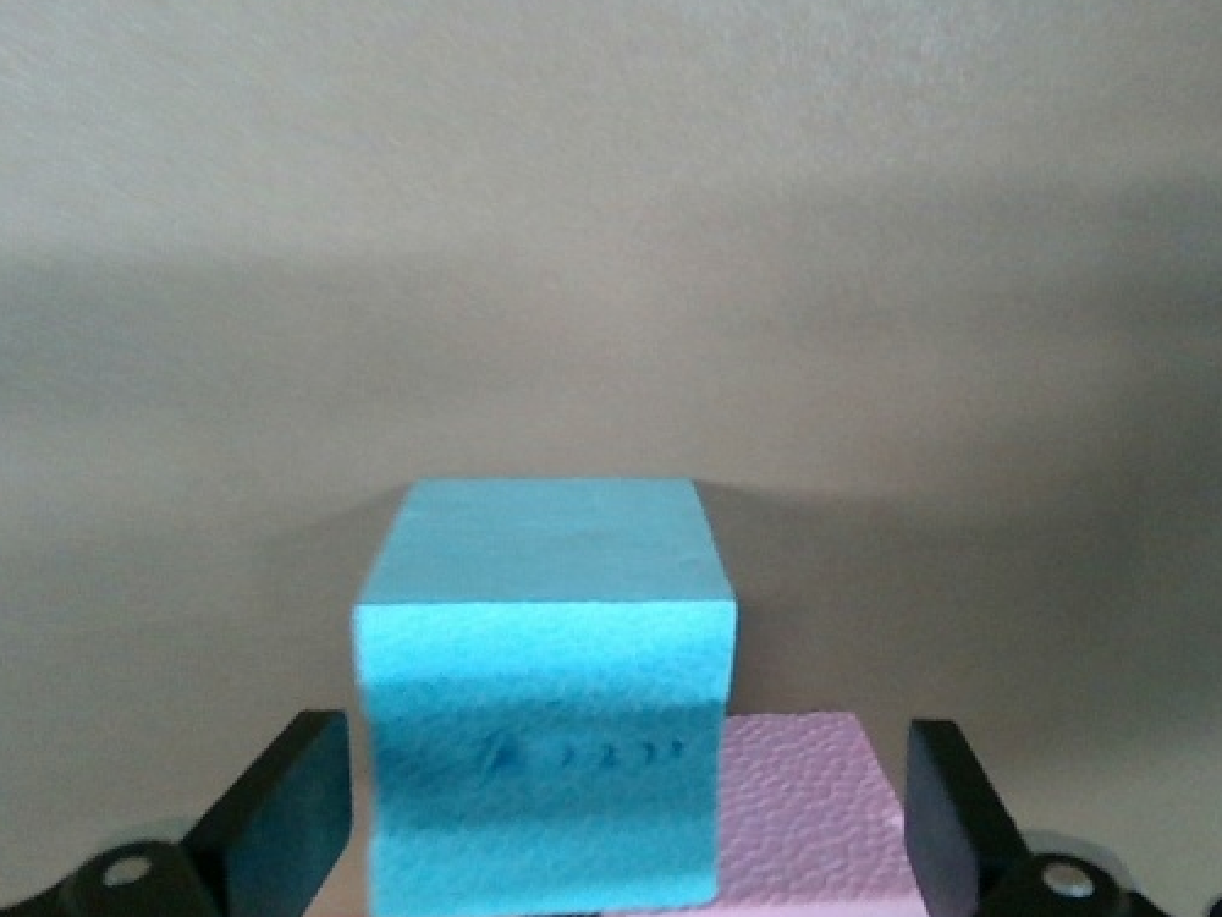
The estimated length of the block near column 543, row 624 is 80 millimeters.
From the image, the width of the block near column 543, row 624 is estimated at 56 millimeters.
